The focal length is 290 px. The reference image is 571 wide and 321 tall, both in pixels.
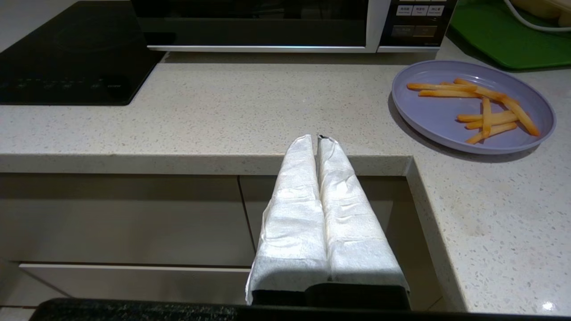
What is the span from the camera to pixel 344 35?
1.486ft

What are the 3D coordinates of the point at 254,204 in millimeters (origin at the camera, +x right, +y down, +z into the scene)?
(-48, 66, 432)

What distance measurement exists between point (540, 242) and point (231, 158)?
0.325 m

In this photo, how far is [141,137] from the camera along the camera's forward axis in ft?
1.249

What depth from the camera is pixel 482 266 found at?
24.9 cm

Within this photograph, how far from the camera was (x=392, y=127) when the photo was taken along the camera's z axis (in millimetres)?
363

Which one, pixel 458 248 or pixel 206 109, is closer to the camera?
pixel 458 248

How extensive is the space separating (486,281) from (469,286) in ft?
0.053

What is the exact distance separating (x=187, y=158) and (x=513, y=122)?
0.416 metres

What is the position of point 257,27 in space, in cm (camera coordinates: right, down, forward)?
(-4.7, -21.2, 45.3)

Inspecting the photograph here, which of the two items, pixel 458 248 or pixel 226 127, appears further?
pixel 226 127

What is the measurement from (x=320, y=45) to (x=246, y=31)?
0.121 meters

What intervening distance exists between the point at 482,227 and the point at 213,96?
1.221 feet

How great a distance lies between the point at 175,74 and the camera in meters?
0.477

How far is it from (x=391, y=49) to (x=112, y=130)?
0.436 metres

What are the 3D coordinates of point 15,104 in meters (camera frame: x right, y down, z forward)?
(-0.421, -0.089, 0.441)

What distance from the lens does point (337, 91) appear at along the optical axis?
0.413 metres

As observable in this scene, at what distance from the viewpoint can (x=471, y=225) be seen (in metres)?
0.277

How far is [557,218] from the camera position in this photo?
278mm

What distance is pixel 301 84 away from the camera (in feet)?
1.401

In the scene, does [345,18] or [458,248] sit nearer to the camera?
[458,248]
